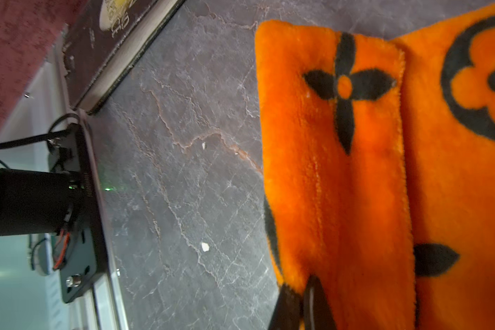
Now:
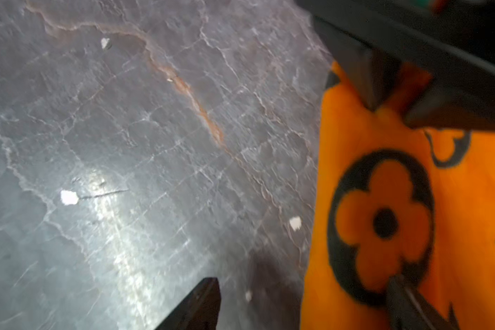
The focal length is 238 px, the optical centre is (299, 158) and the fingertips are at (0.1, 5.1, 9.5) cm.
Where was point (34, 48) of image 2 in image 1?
[179, 164]
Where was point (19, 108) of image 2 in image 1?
[180, 199]
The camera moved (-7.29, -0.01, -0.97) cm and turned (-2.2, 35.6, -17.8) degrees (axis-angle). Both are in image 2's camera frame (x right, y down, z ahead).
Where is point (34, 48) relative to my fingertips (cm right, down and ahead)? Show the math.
Match in image 1: (179, 164)
Lens distortion: small
Without the rotation = (179, 164) rotated by (2.2, -35.6, 17.8) degrees = (-140, 47)
Parallax in x = -140 - 34 = -174 px
Pixels from centre = -140 - 299 = -439 px
Depth = (focal length * move right - pixels from centre * move ahead) / parallax = (238 * (-7.29) - (-439) * (-0.97)) / (-174) = (-1735.02 - 425.83) / (-174) = -2160.85 / (-174) = 12.4 cm
Right of the camera: about -14.0 cm
Down from the camera: about -5.4 cm
From the fingertips = (right, down, depth) - fingertips = (-14.0, -5.4, 12.4) - (0.1, 5.1, 9.5) = (-14.1, -10.5, 2.9) cm
If I closed now, would that point be between the fingertips? no
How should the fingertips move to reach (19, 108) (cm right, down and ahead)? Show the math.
Match in image 1: (180, 199)
Lens distortion: small
Without the rotation = (180, 199) rotated by (2.2, -35.6, 17.8) degrees = (-164, 111)
Parallax in x = -164 - 19 = -183 px
Pixels from centre = -164 - 299 = -463 px
Depth = (focal length * move right - pixels from centre * move ahead) / parallax = (238 * (-7.29) - (-463) * (-0.97)) / (-183) = (-1735.02 - 449.11) / (-183) = -2184.13 / (-183) = 11.9 cm
Right of the camera = (x - centre x) * depth / focal length = (19 - 299) * 11.9 / 238 = -14.0 cm
Down from the camera = (y - centre y) * depth / focal length = (108 - 158) * 11.9 / 238 = -2.5 cm
From the fingertips = (right, down, depth) - fingertips = (-14.0, -2.5, 11.9) - (0.1, 5.1, 9.5) = (-14.1, -7.6, 2.4) cm
If I closed now, would that point be between the fingertips? no
